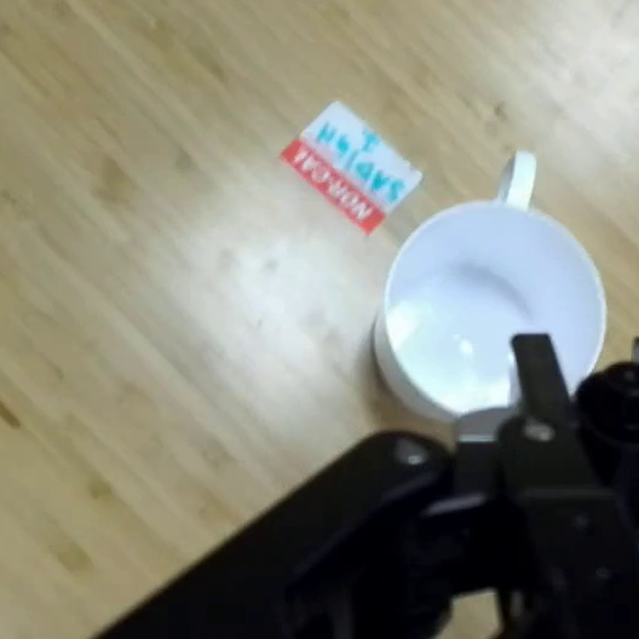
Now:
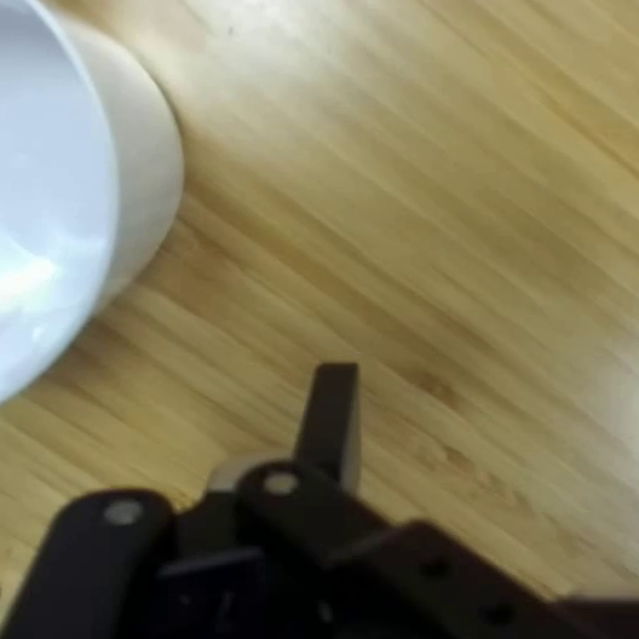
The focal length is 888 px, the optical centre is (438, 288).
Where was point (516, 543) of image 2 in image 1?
out of view
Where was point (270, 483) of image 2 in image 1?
on the gripper
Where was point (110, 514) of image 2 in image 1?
on the gripper
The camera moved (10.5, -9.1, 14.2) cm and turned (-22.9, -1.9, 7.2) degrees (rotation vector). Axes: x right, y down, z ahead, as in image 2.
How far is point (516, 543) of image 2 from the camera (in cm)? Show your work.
In image 1: out of view, so can't triangulate
Depth by eye ≈ 23.1 cm
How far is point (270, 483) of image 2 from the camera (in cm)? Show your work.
In image 1: it moves with the camera, so can't triangulate
Depth by eye ≈ 11.4 cm
